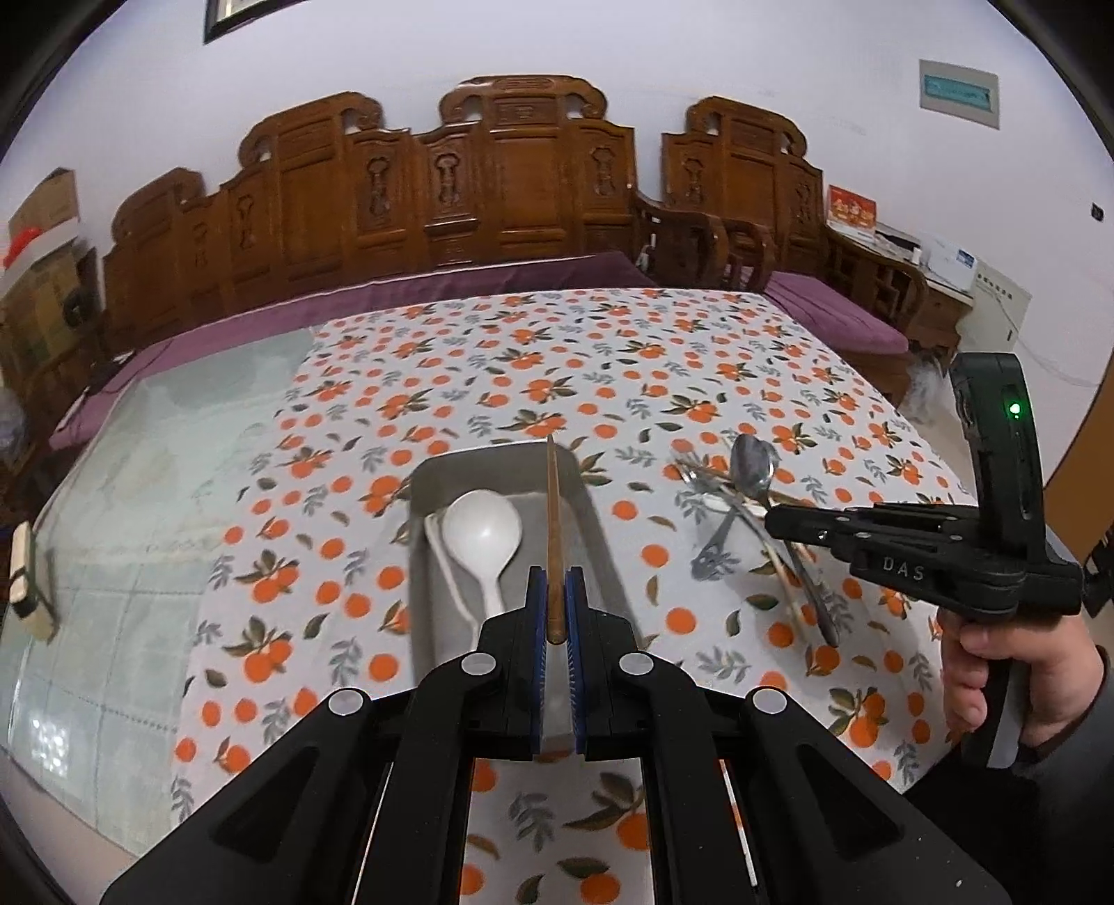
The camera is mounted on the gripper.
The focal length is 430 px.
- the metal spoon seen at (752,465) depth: 23.9 cm
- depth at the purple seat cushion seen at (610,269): 114.0 cm
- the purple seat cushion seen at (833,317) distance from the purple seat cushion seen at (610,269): 65.5 cm
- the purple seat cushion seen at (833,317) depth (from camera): 93.8 cm
